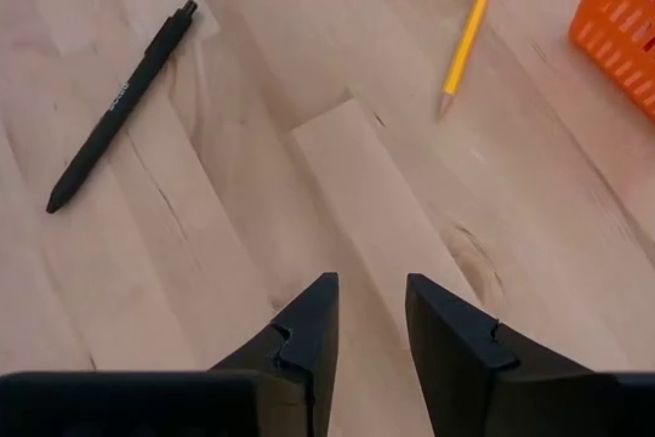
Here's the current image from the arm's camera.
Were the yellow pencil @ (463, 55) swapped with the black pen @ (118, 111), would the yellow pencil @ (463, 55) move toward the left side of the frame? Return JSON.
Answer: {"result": "yes"}
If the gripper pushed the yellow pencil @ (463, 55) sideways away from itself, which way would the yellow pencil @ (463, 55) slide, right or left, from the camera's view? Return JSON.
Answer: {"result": "right"}
